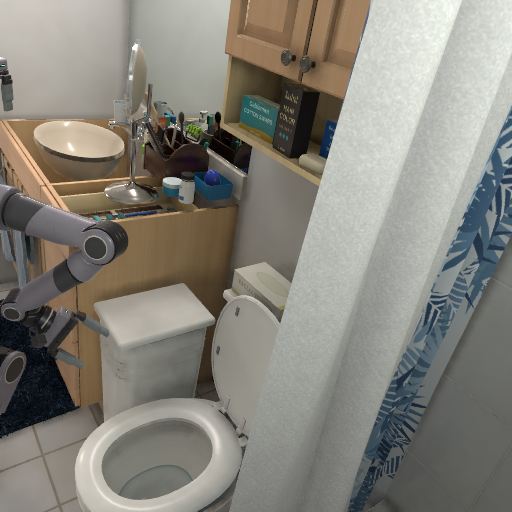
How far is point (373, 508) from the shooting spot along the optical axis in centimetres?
125.5

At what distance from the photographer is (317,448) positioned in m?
0.73

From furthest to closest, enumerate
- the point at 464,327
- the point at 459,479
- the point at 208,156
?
1. the point at 208,156
2. the point at 459,479
3. the point at 464,327

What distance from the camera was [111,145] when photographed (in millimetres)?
2001

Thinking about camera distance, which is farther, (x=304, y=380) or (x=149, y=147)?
(x=149, y=147)

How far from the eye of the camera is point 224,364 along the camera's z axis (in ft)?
4.54

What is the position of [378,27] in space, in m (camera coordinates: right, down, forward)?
(0.106, -0.199, 0.409)

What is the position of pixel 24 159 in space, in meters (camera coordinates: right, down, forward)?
(-0.828, -0.345, 1.683)

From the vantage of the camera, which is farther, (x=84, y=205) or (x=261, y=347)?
(x=84, y=205)

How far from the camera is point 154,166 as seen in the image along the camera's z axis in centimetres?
162.6

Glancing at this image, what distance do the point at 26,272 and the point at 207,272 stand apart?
68.4 centimetres

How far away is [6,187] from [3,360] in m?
0.63

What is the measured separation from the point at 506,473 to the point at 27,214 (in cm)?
114.8

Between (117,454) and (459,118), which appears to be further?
(117,454)

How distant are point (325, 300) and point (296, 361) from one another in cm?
9.7

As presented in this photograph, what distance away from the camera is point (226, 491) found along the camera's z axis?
121.5 cm

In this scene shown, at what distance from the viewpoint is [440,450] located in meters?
1.10

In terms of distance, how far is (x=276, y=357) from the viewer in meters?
0.58

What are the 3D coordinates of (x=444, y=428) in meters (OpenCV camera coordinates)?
(0.434, 0.398, 1.085)

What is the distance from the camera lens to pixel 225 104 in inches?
50.01

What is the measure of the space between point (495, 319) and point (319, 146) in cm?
60.3

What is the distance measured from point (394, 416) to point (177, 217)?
866mm

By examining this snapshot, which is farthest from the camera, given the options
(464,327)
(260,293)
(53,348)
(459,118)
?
(260,293)
